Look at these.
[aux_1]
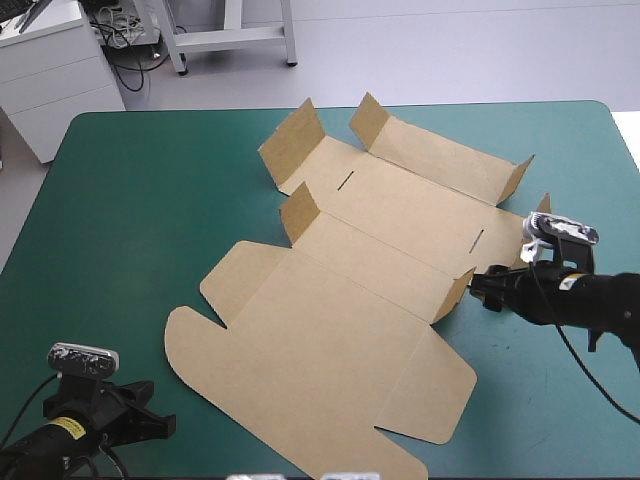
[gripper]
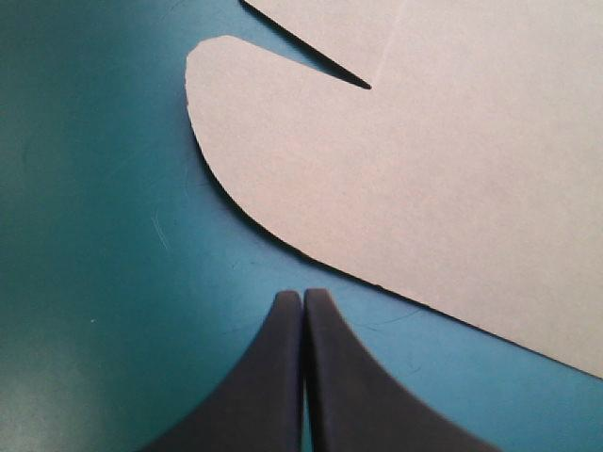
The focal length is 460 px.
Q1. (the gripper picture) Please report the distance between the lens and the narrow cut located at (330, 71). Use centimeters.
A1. 25.4

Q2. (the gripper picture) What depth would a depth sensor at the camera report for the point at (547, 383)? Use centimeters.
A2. 21.3

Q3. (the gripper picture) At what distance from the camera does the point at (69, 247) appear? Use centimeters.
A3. 20.4

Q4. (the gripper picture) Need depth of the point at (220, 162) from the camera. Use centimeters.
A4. 22.4

